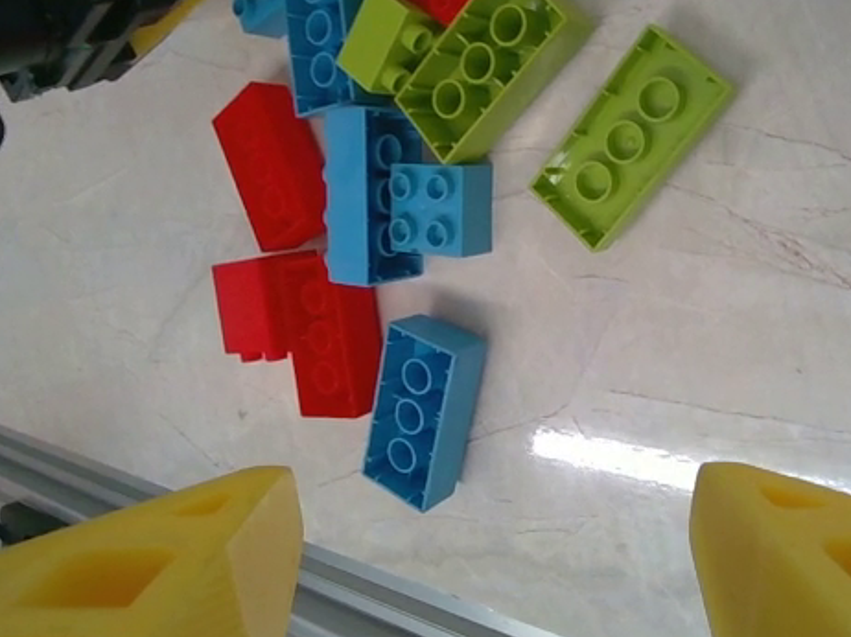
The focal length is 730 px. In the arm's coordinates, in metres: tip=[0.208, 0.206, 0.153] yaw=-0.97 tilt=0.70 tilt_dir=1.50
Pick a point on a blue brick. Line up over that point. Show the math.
Blue brick: at (430, 372)
Spot straight below the gripper: (760, 328)
Offset right in the image ≈ -0.107 m
Offset up in the image ≈ -0.022 m
Image right, in the arm's axes = (cos(yaw), sin(yaw)) = (cos(-0.97), sin(-0.97)) = (0.565, -0.825)
Image up, in the arm's axes = (-sin(yaw), cos(yaw)) = (0.825, 0.565)
Move = offset right × image right + offset up × image up = -0.107 × (0.565, -0.825) + (-0.022) × (0.825, 0.565) = (-0.079, 0.076) m
Goal = tip + move = (0.208, 0.206) + (-0.079, 0.076) = (0.129, 0.282) m
Distance to move = √((-0.079)² + 0.076²) = 0.110 m
Already lined up (within 0.02 m)? 0.110 ≥ 0.02, so no
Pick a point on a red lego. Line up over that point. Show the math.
Red lego: at (271, 148)
Spot straight below the gripper: (760, 328)
Offset right in the image ≈ -0.186 m
Offset up in the image ≈ 0.061 m
Image right, in the arm's axes = (cos(yaw), sin(yaw)) = (cos(-0.97), sin(-0.97)) = (0.565, -0.825)
Image up, in the arm's axes = (-sin(yaw), cos(yaw)) = (0.825, 0.565)
Move = offset right × image right + offset up × image up = -0.186 × (0.565, -0.825) + 0.061 × (0.825, 0.565) = (-0.055, 0.188) m
Goal = tip + move = (0.208, 0.206) + (-0.055, 0.188) = (0.153, 0.394) m
Distance to move = √((-0.055)² + 0.188²) = 0.196 m
Already lined up (within 0.02 m)? 0.196 ≥ 0.02, so no
